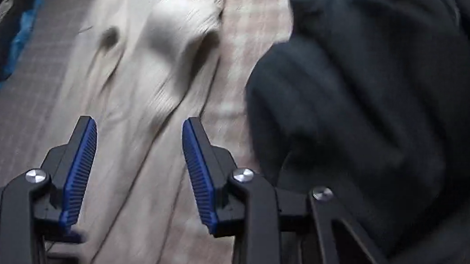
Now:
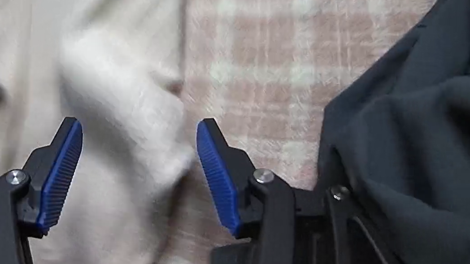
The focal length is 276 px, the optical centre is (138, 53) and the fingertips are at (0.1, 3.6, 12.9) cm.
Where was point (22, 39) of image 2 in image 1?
[126, 9]
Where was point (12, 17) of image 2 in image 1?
out of view
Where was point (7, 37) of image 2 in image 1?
[116, 7]
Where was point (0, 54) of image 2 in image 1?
[111, 17]
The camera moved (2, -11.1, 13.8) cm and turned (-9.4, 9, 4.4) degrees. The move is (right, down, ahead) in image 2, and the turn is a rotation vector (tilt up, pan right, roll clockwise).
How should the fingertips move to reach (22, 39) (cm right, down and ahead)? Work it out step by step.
In image 1: (126, 9)
Lens distortion: small
Corrected for the turn = (126, 9) rotated by (9.4, -9, -4.4) degrees = (75, -38)
Disparity in y = -38 - 39 = -77 px
Pixels from centre = -38 - 53 = -91 px
Depth = (focal length × move down - pixels from centre × move ahead) / disparity = (276 × (-11.1) - (-91) × 13.8) / (-77) = (-3063.6 - (-1255.8)) / (-77) = -1807.8 / (-77) = 23.5 cm
Right of the camera ≈ -10.5 cm
Down from the camera ≈ -1.3 cm
Offset = (right, down, depth) - fingertips = (-10.5, -1.3, 23.5) - (0.1, 3.6, 12.9) = (-10.6, -4.9, 10.6) cm
If I closed now, would that point be between the fingertips? no
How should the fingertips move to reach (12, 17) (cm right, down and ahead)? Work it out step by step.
In image 1: out of view, so can't triangulate
Estimated depth ≈ 24.5 cm
Right of the camera ≈ -12.1 cm
Down from the camera ≈ -3.5 cm
Offset = (right, down, depth) - fingertips = (-12.1, -3.5, 24.5) - (0.1, 3.6, 12.9) = (-12.2, -7.1, 11.6) cm
If I closed now, would that point be between the fingertips? no
